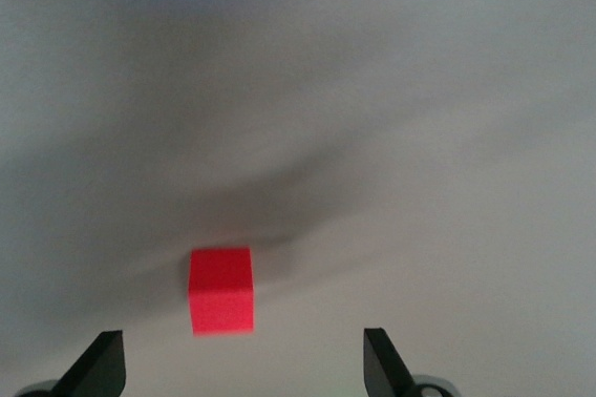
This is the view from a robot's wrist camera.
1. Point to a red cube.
(x=221, y=292)
